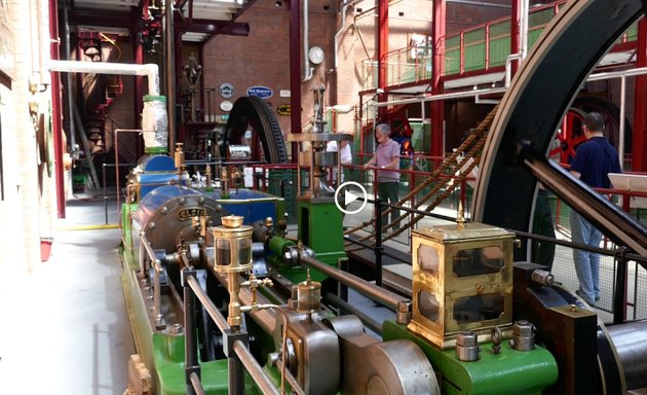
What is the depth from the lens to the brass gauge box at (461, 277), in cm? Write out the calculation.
Edge pixels: (449, 224), (449, 348)
Real span across the view ~ 26.9 cm
Apparent span = 348 - 224 = 124 px
Focal length ~ 560 px
Distance = focal length * real span / apparent span = 560 * 26.9 / 124 = 121.5 cm
